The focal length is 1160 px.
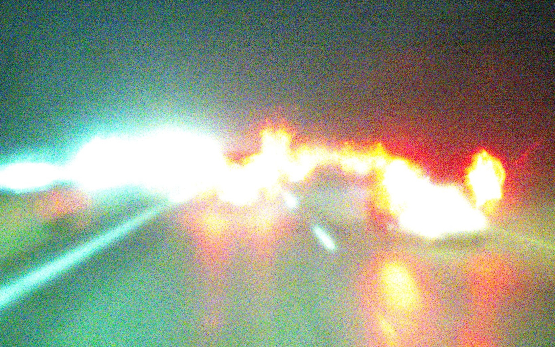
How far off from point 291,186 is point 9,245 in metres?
13.1

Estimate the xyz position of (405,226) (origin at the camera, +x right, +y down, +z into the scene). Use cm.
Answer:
(200, 83, 1811)

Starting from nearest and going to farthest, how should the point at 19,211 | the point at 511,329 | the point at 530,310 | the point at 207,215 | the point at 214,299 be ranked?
the point at 511,329 → the point at 530,310 → the point at 214,299 → the point at 19,211 → the point at 207,215

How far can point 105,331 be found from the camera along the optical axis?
9.92 m

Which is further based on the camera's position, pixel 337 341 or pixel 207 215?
pixel 207 215

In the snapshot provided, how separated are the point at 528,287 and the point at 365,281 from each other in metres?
1.91

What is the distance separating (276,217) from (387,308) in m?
17.7

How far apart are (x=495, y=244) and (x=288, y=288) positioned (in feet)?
19.5

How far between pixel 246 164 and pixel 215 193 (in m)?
1.06

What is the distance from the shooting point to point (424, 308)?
11598 mm

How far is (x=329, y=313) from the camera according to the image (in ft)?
36.5

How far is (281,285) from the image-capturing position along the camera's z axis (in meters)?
13.7

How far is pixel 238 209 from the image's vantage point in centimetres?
2903

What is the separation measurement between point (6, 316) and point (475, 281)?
5858mm

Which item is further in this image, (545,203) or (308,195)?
(308,195)

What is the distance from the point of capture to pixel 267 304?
11.8 metres

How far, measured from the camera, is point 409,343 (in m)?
9.33

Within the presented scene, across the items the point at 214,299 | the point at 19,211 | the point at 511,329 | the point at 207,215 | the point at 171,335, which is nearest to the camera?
the point at 171,335

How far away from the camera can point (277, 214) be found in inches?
1149

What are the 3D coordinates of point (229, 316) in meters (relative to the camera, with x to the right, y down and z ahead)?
(-0.46, 1.34, 10.98)

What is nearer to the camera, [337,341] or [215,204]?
[337,341]

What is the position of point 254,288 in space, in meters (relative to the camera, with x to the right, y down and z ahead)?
(-0.27, 1.32, 13.48)

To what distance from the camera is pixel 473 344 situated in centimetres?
933
